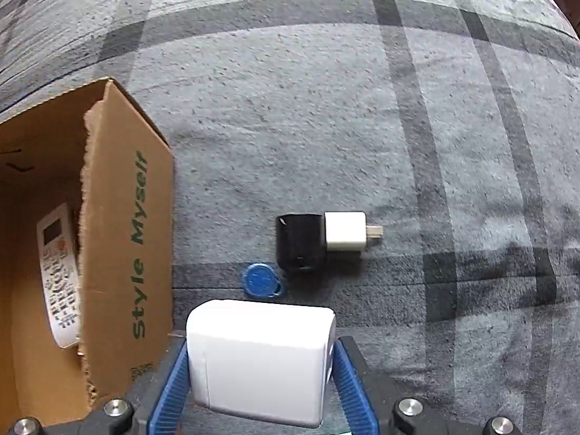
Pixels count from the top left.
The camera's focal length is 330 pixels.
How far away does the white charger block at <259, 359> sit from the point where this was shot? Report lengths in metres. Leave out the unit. 0.102
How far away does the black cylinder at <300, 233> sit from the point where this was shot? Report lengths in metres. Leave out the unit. 0.228
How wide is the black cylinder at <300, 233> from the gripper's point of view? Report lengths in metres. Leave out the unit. 0.035
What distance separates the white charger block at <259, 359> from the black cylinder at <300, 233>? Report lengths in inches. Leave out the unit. 5.5
